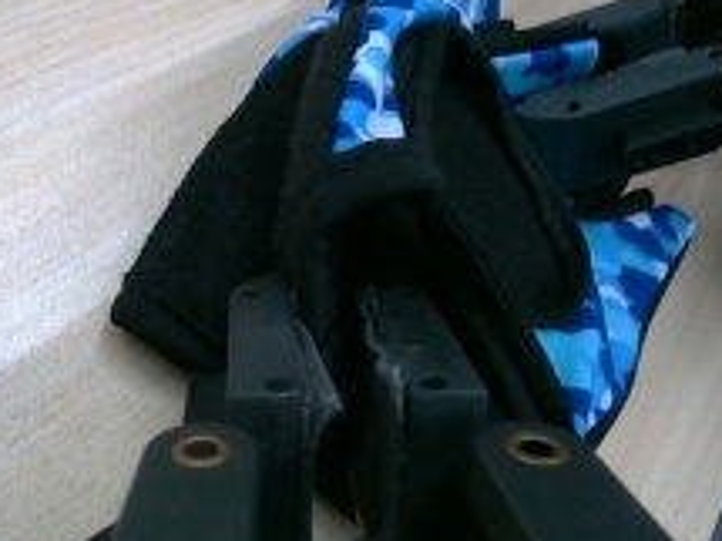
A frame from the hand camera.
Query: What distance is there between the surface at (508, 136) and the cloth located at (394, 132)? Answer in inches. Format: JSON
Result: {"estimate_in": 1.7}
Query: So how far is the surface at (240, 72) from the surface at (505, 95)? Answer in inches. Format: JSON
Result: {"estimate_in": 2.0}
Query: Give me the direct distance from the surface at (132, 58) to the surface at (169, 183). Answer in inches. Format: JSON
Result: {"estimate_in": 1.0}
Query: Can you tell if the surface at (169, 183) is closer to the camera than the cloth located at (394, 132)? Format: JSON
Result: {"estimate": false}
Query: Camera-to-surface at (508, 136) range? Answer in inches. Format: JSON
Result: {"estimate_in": 5.0}
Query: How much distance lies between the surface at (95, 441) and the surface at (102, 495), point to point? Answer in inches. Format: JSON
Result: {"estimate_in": 0.3}
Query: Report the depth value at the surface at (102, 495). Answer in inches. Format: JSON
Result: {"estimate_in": 3.7}
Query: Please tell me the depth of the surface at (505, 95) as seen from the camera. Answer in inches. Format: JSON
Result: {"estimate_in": 5.0}
